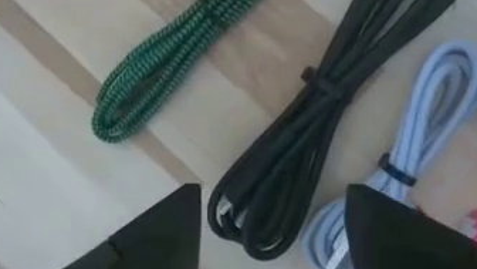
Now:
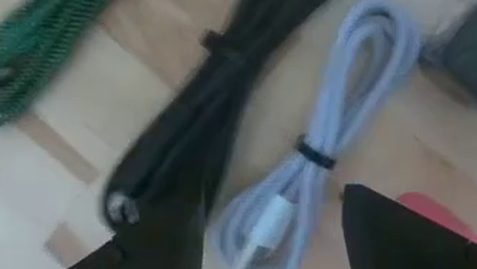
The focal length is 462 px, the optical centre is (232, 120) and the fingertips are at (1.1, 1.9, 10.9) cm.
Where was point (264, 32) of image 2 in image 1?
[356, 68]
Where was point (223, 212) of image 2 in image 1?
[313, 219]
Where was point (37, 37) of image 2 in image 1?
[158, 69]
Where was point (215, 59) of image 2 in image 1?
[311, 90]
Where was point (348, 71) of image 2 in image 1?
[429, 104]
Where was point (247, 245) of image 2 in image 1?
[338, 248]
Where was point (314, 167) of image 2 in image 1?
[397, 184]
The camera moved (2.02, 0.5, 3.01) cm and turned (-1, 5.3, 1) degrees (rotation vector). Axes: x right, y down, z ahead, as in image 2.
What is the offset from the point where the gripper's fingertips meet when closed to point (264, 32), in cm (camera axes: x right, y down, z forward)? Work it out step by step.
Match in image 1: (356, 68)
Lens distortion: small
With the camera's turn undone = (356, 68) rotated by (1, -5.3, -1) degrees = (310, 59)
Shift in x = 310 - 264 = 46 px
Pixels from centre = 310 - 232 = 78 px
Depth = (focal length · move right - pixels from centre · move ahead) / shift = (462 · 2.02 - 78 · 3.01) / 46 = (933.24 - 234.78) / 46 = 698.46 / 46 = 15.2 cm
Right of the camera = (x - centre x) · depth / focal length = (264 - 232) · 15.2 / 462 = 1.1 cm
Down from the camera = (y - centre y) · depth / focal length = (32 - 120) · 15.2 / 462 = -2.9 cm
Offset = (right, down, depth) - fingertips = (1.1, -2.9, 15.2) - (1.1, 1.9, 10.9) = (0.0, -4.8, 4.3) cm
Between the fingers? no
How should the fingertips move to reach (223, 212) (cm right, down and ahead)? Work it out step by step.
Match in image 1: (313, 219)
Lens distortion: small
With the camera's turn undone = (313, 219) rotated by (1, -5.3, -1) degrees = (271, 208)
Shift in x = 271 - 223 = 48 px
Pixels from centre = 271 - 232 = 39 px
Depth = (focal length · move right - pixels from centre · move ahead) / shift = (462 · 2.02 - 39 · 3.01) / 48 = (933.24 - 117.39) / 48 = 815.85 / 48 = 17.0 cm
Right of the camera = (x - centre x) · depth / focal length = (223 - 232) · 17.0 / 462 = -0.3 cm
Down from the camera = (y - centre y) · depth / focal length = (212 - 120) · 17.0 / 462 = 3.4 cm
Offset = (right, down, depth) - fingertips = (-0.3, 3.4, 17.0) - (1.1, 1.9, 10.9) = (-1.4, 1.5, 6.1) cm
Between the fingers? no
